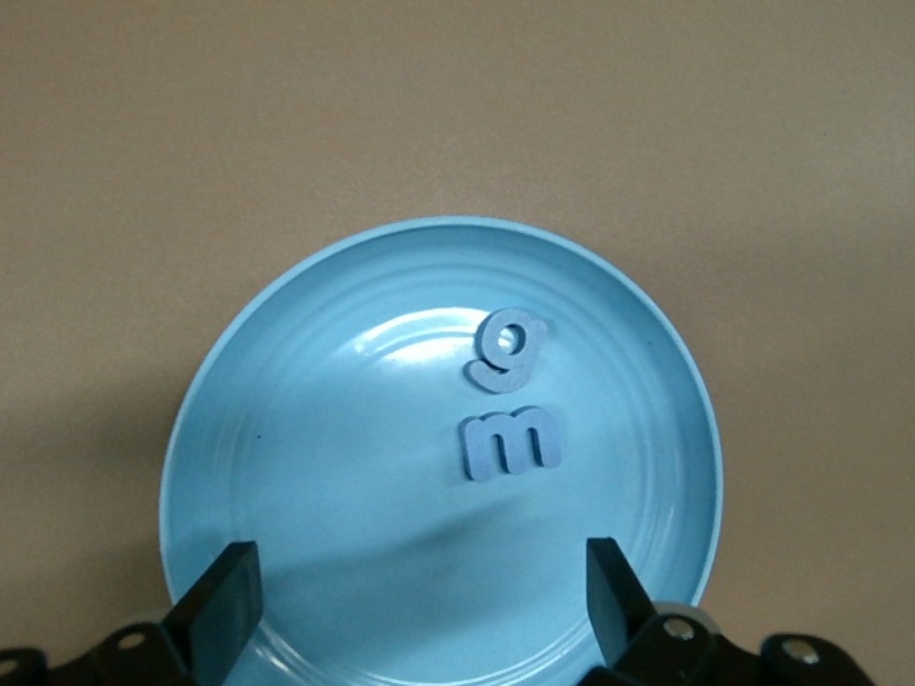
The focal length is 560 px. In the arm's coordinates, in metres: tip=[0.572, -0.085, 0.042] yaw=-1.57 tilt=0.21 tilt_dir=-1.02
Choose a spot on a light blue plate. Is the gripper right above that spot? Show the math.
Light blue plate: pixel (411, 572)
Where the gripper would land: (410, 505)
Error right in the image ≈ 0.000 m
Error up in the image ≈ -0.025 m
Image right, in the arm's axes = (cos(yaw), sin(yaw)) = (cos(-1.57), sin(-1.57)) = (0.001, -1.000)
Image up, in the arm's axes = (-sin(yaw), cos(yaw)) = (1.000, 0.001)
Move = error right × image right + error up × image up = 0.000 × (0.001, -1.000) + (-0.025) × (1.000, 0.001) = (-0.025, 0.000) m
New position = tip + move = (0.572, -0.085) + (-0.025, 0.000) = (0.547, -0.085) m
Distance to move = √((-0.025)² + 0.000²) = 0.025 m
Lined up (within 0.02 m)? 0.025 ≥ 0.02, so no
